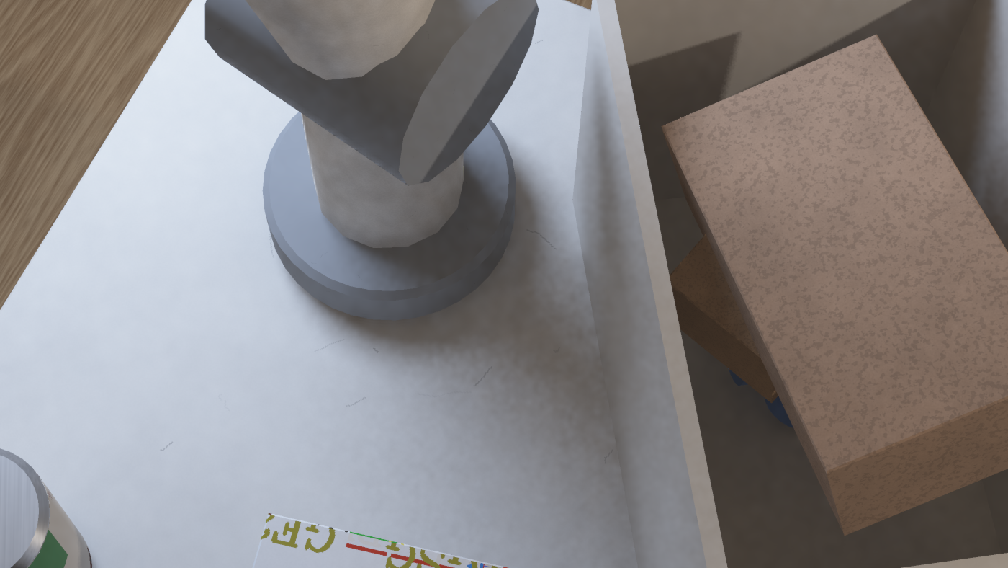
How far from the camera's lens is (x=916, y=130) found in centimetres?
79.0

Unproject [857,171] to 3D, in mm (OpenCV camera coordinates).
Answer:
(156, -49, 787)

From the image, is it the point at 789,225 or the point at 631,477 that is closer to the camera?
the point at 789,225

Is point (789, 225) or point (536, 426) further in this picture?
point (536, 426)

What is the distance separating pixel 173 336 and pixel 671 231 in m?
0.288

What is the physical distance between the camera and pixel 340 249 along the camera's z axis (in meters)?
0.980

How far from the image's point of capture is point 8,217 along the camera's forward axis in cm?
192.0

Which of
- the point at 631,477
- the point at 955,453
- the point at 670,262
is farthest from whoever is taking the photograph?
the point at 670,262

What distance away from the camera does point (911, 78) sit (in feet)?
3.089

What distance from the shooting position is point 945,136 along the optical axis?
3.124 ft

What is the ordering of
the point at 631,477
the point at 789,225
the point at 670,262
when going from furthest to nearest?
the point at 670,262 → the point at 631,477 → the point at 789,225

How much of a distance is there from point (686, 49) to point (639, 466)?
0.681ft

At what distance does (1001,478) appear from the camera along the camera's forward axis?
930mm

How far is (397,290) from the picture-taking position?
97.1 cm

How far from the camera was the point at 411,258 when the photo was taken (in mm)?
979

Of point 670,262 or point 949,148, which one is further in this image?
point 670,262

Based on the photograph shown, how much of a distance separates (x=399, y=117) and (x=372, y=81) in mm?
21

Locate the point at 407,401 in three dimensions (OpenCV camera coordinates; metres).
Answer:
(-0.053, 0.064, 0.981)

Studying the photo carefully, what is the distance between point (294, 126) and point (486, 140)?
10.9 centimetres

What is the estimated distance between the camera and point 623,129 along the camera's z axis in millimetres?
802

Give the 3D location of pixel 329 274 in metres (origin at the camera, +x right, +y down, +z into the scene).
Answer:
(-0.095, -0.005, 0.974)

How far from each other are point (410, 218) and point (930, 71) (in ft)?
0.934

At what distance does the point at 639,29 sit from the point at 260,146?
0.283m
